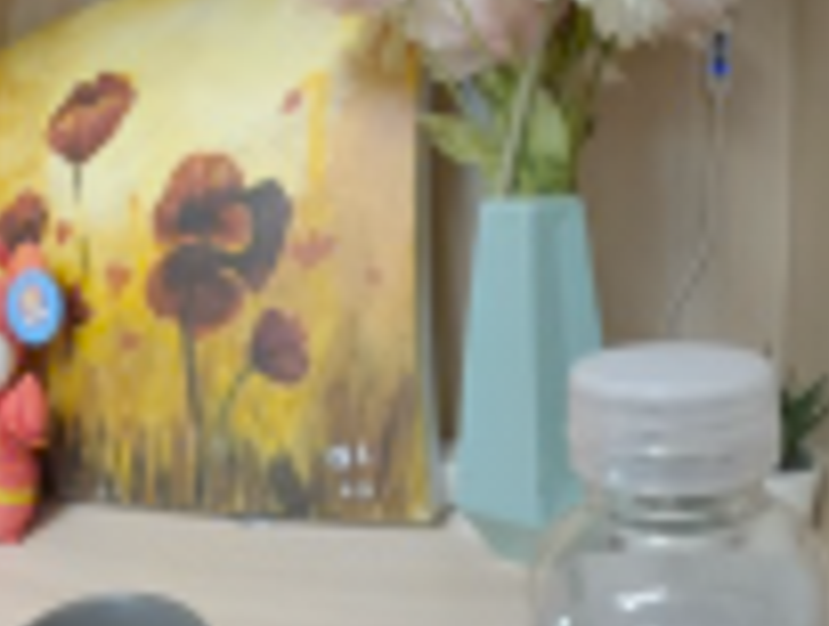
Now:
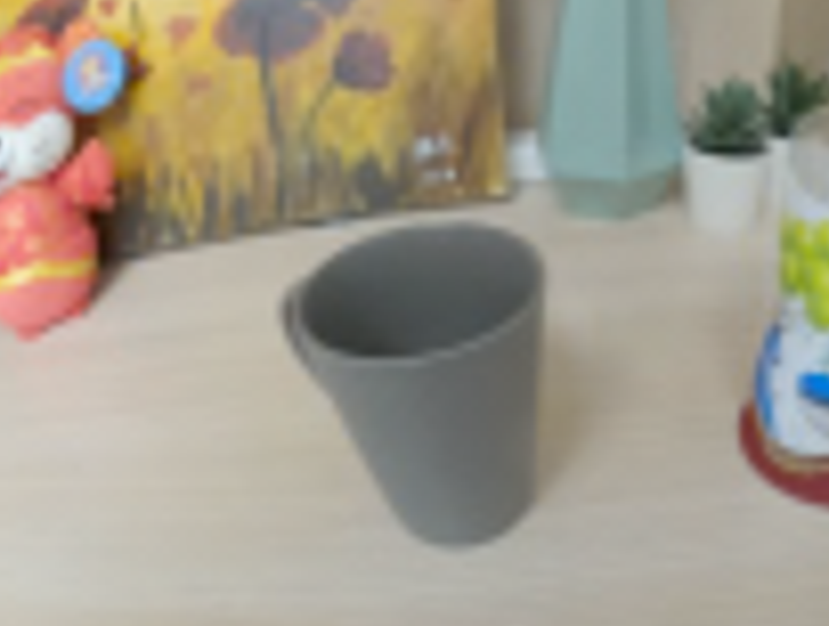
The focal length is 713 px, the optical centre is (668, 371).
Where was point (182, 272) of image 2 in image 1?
[111, 531]
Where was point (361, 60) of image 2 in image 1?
[278, 345]
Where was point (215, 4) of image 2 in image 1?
[146, 257]
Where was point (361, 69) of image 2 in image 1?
[278, 355]
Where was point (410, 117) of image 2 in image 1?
[325, 419]
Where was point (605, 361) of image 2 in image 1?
out of view
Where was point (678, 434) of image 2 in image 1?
out of view
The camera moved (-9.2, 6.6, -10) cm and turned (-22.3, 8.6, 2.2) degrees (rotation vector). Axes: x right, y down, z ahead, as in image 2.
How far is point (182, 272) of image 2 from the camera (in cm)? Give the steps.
Same point in image 1: (111, 531)
Lens distortion: too large to triangulate
Depth by eye: about 42.7 cm
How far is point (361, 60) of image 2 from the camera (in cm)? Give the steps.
Same point in image 1: (278, 345)
Lens distortion: too large to triangulate
Depth by eye: about 42.5 cm
